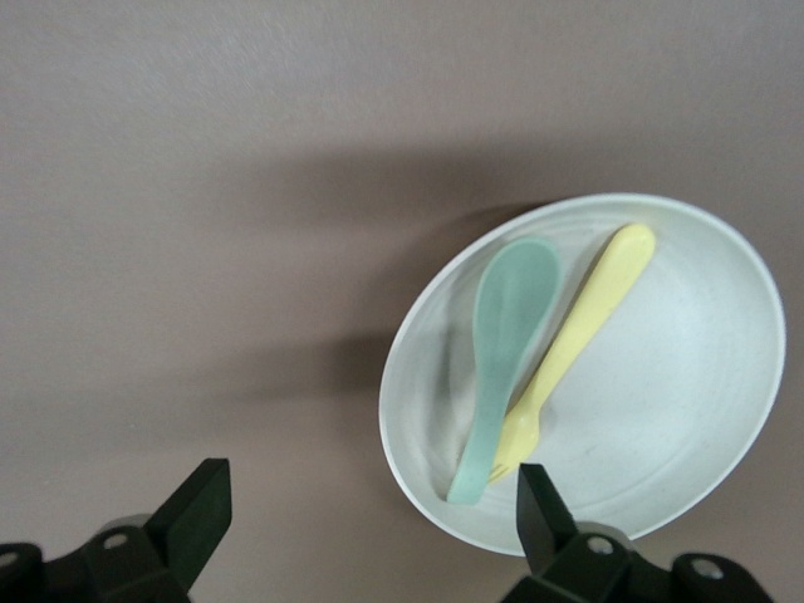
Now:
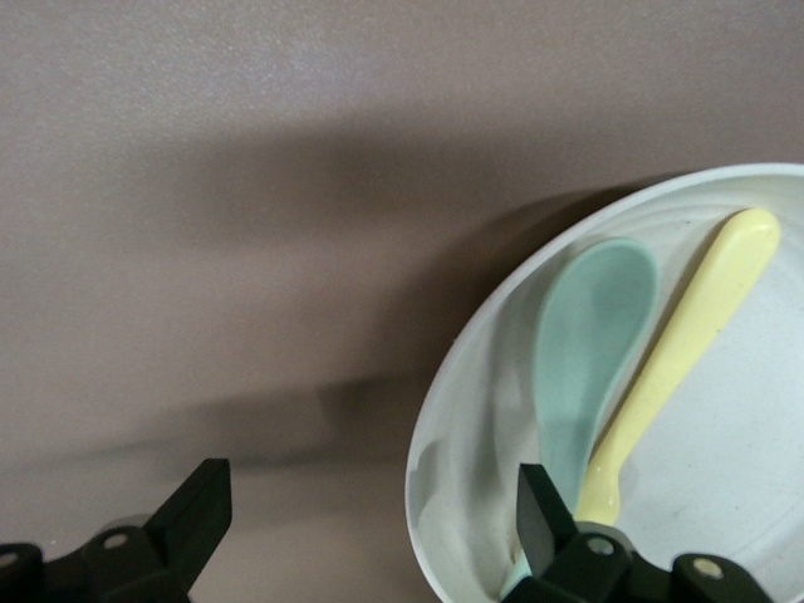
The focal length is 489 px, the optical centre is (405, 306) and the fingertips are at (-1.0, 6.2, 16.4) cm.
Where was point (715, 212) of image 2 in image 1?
[610, 225]
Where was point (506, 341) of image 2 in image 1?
[458, 305]
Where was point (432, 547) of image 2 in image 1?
[398, 451]
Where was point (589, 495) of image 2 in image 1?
[514, 427]
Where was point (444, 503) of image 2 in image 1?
[408, 421]
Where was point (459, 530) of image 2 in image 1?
[419, 444]
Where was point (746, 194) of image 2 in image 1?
[630, 213]
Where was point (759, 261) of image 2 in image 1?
[640, 262]
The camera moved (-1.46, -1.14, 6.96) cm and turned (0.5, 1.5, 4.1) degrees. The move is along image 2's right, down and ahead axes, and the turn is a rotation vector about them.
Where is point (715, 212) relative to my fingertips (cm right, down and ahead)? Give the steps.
Match in image 1: (610, 225)
Lens distortion: small
Corrected for the turn = (610, 225) rotated by (-0.5, -1.5, -4.1) degrees = (589, 216)
Parallax in x = 589 - 715 = -126 px
Pixels from centre = 589 - 405 = 184 px
Depth = (focal length * move right - pixels from centre * move ahead) / parallax = (489 * (-1.46) - 184 * 6.96) / (-126) = (-713.94 - 1280.64) / (-126) = -1994.58 / (-126) = 15.8 cm
Right of the camera = (x - centre x) * depth / focal length = (715 - 405) * 15.8 / 489 = 10.0 cm
Down from the camera = (y - centre y) * depth / focal length = (212 - 306) * 15.8 / 489 = -3.0 cm
From the fingertips = (right, down, depth) - fingertips = (10.0, -3.0, 15.8) - (-1.0, 6.2, 16.4) = (11.0, -9.2, -0.6) cm
Between the fingers? no
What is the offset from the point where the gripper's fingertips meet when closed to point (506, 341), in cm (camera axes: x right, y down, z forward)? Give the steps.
Match in image 1: (458, 305)
Lens distortion: small
Corrected for the turn = (458, 305) rotated by (-0.5, -1.5, -4.1) degrees = (445, 306)
Parallax in x = 445 - 506 = -61 px
Pixels from centre = 445 - 405 = 40 px
Depth = (focal length * move right - pixels from centre * move ahead) / parallax = (489 * (-1.46) - 40 * 6.96) / (-61) = (-713.94 - 278.4) / (-61) = -992.34 / (-61) = 16.3 cm
Right of the camera = (x - centre x) * depth / focal length = (506 - 405) * 16.3 / 489 = 3.4 cm
Down from the camera = (y - centre y) * depth / focal length = (341 - 306) * 16.3 / 489 = 1.2 cm
From the fingertips = (right, down, depth) - fingertips = (3.4, 1.2, 16.3) - (-1.0, 6.2, 16.4) = (4.4, -5.0, -0.1) cm
Between the fingers? no
